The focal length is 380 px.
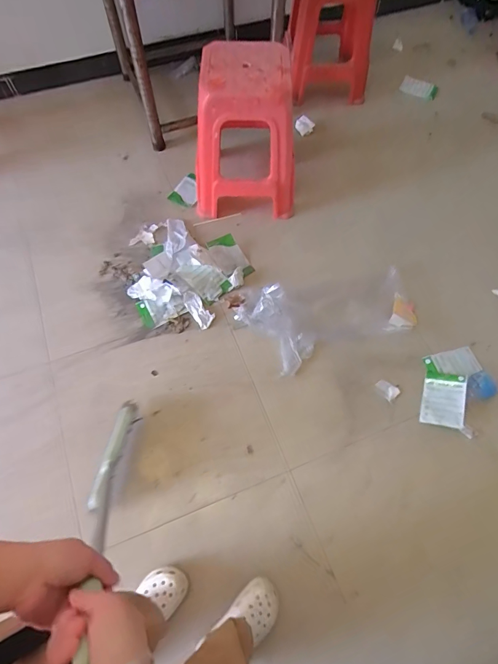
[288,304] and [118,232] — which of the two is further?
[118,232]

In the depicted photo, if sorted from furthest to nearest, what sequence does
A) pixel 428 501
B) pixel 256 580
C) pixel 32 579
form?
pixel 428 501 > pixel 256 580 > pixel 32 579

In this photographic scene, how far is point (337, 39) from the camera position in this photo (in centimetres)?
171.7

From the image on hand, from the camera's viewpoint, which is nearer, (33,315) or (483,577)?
(483,577)

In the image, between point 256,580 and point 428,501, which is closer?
point 256,580

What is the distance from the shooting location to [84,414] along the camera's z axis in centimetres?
120.3

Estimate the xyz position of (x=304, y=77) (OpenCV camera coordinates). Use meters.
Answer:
(0.236, -1.076, 1.617)

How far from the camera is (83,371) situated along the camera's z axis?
1.24 meters

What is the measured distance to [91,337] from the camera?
4.229 feet

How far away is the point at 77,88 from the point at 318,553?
7.176ft

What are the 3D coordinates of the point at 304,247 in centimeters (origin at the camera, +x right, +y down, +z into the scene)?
(20.2, -30.6, 138.4)

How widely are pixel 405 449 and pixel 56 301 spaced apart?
1251 mm

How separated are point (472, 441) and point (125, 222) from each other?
1.41 m

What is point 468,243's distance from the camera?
1.40 meters

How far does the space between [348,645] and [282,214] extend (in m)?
1.32

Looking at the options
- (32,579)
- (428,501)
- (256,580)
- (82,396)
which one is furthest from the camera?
(82,396)

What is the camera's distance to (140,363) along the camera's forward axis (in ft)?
4.07

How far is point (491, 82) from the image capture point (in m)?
1.80

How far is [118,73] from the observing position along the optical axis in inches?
71.32

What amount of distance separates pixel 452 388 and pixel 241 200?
94.8 cm

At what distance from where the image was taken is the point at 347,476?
1.11 metres

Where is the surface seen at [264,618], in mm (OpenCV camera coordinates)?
(35, 668, 889)

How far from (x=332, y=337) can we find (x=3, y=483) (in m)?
1.09
